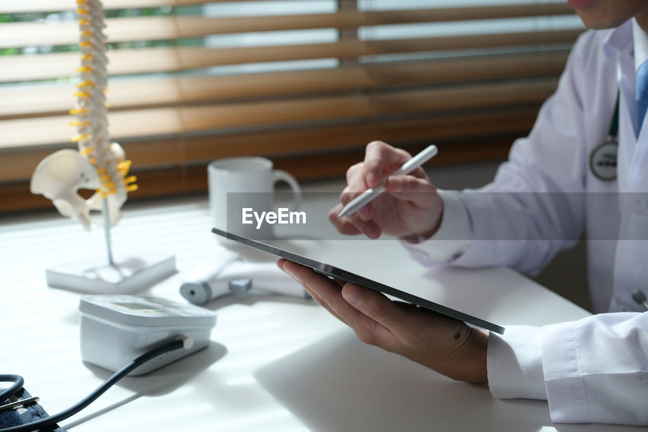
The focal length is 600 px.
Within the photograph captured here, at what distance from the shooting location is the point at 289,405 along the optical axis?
55 cm

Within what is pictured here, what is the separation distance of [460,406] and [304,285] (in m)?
0.19

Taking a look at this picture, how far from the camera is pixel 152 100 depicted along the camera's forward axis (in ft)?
3.86

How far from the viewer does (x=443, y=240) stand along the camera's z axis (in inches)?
33.6

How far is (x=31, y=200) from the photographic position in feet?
3.71

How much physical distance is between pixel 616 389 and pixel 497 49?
1.11 metres

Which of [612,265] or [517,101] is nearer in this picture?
[612,265]

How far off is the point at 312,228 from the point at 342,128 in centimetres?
42

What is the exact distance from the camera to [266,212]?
99 centimetres

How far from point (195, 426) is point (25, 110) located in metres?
0.82

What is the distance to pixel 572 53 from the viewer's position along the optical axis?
40.4 inches

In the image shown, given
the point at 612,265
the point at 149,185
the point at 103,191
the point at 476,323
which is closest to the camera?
the point at 476,323

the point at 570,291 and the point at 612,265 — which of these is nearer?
the point at 612,265

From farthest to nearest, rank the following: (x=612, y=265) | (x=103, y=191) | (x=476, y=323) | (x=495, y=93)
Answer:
(x=495, y=93) → (x=612, y=265) → (x=103, y=191) → (x=476, y=323)

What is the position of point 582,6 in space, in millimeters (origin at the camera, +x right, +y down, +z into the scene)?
(334, -269, 779)

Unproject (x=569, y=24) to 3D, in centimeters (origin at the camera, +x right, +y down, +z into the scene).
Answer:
(63, -49, 155)

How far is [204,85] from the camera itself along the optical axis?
1221 mm

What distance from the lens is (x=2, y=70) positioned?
1075 millimetres

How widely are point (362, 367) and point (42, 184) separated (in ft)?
1.58

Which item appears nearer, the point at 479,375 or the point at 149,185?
the point at 479,375

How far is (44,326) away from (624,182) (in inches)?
32.0

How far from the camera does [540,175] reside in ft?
3.35

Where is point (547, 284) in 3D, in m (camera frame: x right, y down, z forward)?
(0.49, 0.15, 1.33)
